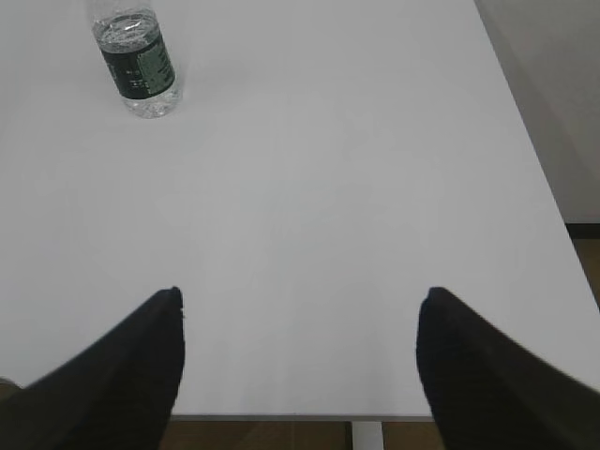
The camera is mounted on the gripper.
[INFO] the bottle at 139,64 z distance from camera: 43.6 cm
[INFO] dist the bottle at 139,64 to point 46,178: 14.0 cm
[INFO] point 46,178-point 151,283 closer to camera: point 151,283
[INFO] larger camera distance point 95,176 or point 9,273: point 95,176
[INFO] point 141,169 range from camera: 44.7 cm
